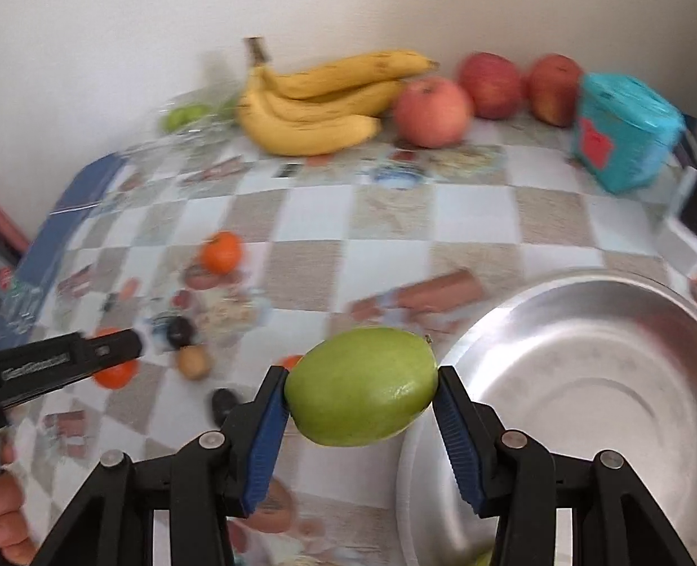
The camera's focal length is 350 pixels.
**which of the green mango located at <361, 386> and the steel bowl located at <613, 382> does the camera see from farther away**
steel bowl

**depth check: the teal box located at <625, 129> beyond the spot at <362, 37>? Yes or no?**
No

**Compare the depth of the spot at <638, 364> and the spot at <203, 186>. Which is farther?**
spot at <203, 186>

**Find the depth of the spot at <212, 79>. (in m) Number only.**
0.416

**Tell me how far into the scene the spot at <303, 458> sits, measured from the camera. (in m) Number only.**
0.188

